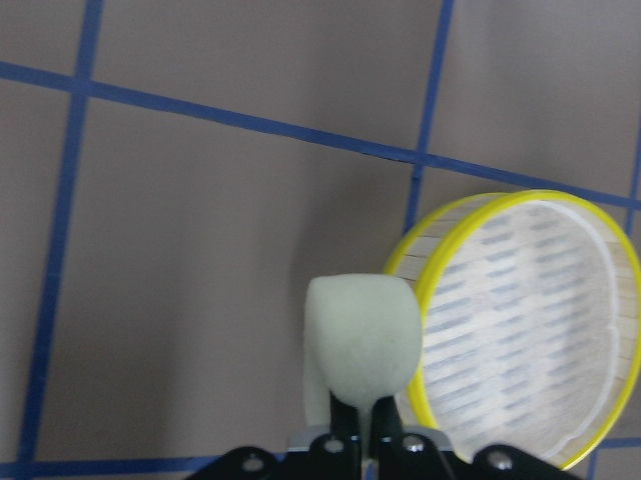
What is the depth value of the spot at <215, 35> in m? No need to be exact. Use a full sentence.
The distance from the camera to the spot at <215, 35> is 0.31 meters.
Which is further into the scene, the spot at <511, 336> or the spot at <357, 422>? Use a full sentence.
Comparing the spot at <357, 422> and the spot at <511, 336>, the more distant object is the spot at <511, 336>.
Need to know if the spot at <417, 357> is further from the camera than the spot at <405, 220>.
No.
